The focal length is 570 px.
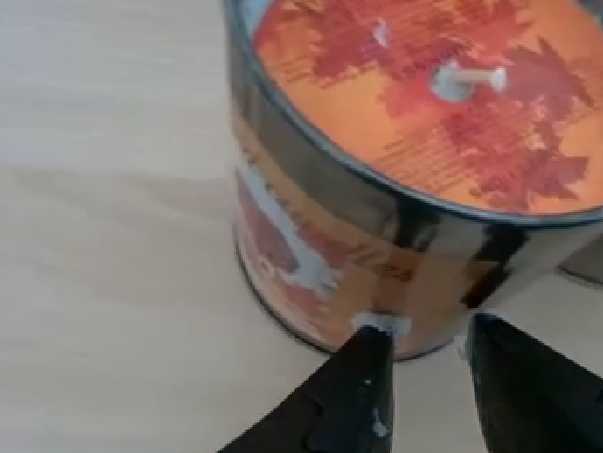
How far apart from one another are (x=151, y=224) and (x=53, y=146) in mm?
35

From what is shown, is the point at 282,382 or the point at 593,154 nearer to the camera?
the point at 593,154

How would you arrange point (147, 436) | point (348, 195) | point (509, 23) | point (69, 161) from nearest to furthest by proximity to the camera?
point (348, 195)
point (509, 23)
point (147, 436)
point (69, 161)

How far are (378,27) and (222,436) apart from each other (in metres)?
0.097

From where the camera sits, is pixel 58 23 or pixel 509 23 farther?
pixel 58 23

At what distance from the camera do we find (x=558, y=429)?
0.063 m

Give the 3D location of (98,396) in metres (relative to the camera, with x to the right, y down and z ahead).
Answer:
(-0.046, 0.039, 0.137)

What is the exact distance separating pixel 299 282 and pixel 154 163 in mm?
70

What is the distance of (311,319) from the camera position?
4.95 inches

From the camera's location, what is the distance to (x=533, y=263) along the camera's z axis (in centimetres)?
8.7

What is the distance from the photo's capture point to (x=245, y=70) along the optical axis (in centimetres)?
8.1

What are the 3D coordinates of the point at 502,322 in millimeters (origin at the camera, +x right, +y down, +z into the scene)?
(35, 17, 96)

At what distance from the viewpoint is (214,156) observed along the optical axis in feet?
0.538

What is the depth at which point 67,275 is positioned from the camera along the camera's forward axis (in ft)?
0.484

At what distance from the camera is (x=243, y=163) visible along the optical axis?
0.335 feet

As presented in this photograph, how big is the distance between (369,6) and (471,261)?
0.051m

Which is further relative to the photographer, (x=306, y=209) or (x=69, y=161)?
(x=69, y=161)

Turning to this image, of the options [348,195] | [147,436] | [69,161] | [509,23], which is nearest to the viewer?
[348,195]

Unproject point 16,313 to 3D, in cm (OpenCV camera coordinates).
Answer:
(-6.7, 2.1, 14.3)

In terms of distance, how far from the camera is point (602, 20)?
10.6 centimetres

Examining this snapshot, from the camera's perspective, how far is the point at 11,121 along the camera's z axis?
0.163 meters

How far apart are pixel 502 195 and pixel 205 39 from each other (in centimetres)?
12.3
